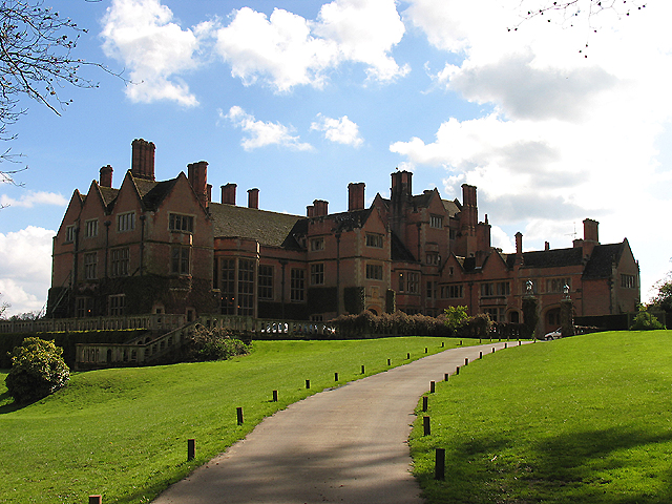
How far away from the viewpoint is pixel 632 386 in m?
16.0

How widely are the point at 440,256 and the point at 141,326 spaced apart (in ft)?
128

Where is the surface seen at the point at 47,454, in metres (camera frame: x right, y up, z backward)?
(-6.18, -4.34, -14.68)

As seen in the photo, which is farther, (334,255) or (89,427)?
(334,255)

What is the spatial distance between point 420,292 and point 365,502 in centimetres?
5572

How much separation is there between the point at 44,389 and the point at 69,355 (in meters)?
8.55

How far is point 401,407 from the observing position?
16578 mm

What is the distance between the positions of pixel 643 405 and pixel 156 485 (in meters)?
9.37

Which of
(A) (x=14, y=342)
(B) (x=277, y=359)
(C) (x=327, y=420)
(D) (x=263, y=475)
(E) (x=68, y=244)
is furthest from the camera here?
(E) (x=68, y=244)

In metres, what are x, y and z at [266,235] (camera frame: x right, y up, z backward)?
(-5.59, 1.30, -54.81)

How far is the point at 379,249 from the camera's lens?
54.8 meters

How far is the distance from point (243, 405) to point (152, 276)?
26274mm

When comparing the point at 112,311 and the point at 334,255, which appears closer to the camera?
the point at 112,311

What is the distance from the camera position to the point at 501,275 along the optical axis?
2549 inches

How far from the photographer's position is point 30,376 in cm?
2781

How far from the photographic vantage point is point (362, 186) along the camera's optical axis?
6019 centimetres

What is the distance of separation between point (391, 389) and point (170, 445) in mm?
7952

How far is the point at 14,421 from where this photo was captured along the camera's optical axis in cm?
2258

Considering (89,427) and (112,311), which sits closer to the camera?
(89,427)

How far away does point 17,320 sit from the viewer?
44500 mm

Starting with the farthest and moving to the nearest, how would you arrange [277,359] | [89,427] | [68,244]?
[68,244]
[277,359]
[89,427]

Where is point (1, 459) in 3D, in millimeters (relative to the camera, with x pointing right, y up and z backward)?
(-7255, -4498, -14844)

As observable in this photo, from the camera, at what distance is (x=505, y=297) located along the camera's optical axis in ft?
211
